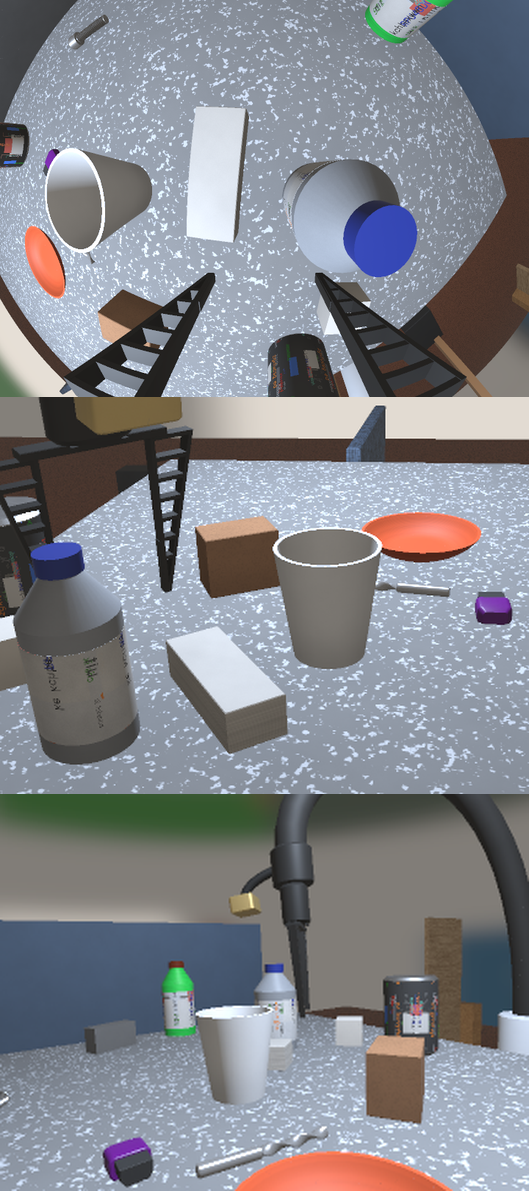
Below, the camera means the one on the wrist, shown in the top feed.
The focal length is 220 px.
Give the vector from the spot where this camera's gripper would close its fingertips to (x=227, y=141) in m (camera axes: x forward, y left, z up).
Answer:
(0.017, 0.030, 0.105)

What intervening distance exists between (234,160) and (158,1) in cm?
24.7

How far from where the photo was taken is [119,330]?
17.2 centimetres

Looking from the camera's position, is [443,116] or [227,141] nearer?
[227,141]

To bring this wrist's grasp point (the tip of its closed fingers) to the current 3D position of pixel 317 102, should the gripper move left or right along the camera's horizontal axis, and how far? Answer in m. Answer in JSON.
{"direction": "right", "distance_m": 0.052}

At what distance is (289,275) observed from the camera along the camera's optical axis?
220 millimetres

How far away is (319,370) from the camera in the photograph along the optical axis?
169mm

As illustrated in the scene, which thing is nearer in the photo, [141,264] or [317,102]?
[317,102]

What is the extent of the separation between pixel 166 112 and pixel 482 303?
103.97 inches

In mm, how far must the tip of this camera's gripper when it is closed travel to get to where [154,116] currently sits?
191

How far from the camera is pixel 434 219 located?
8.26 inches

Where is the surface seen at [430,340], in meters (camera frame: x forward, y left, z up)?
(0.894, -1.048, -0.894)

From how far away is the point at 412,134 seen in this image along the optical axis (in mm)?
197

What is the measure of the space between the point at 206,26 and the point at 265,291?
30.2cm

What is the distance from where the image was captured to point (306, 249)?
0.114 metres

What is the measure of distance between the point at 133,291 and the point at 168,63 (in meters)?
0.274

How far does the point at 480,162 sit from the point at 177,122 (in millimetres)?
392

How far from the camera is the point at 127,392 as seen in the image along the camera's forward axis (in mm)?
273

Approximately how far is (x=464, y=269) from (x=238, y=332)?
1.842m

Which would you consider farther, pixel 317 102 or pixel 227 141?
pixel 317 102

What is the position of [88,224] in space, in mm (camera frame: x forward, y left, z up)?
(159, 166, -25)

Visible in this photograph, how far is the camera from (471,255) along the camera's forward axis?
109.9 cm

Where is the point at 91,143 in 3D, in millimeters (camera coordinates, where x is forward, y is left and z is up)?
(203, 212, 67)

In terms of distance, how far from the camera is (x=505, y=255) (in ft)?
3.621
